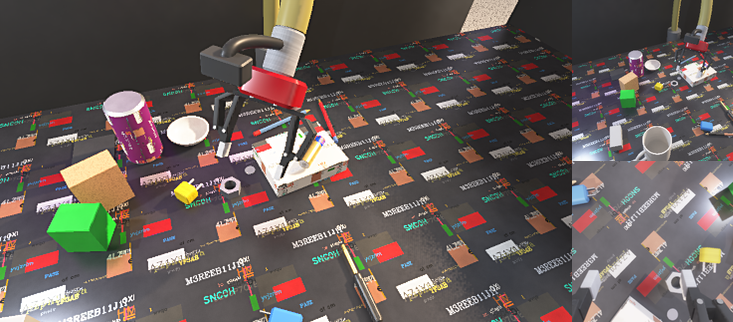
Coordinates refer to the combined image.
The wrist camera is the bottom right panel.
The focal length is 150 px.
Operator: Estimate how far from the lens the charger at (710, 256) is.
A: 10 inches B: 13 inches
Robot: A
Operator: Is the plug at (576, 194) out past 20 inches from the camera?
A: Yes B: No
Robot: B
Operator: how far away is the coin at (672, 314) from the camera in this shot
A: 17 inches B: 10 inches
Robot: B
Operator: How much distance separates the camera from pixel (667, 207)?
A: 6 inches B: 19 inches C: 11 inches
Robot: C
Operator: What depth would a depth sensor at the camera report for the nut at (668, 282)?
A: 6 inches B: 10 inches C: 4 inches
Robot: B
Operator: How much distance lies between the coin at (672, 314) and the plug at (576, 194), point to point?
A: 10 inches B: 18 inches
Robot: A
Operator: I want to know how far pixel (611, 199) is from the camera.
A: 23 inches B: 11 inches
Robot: B
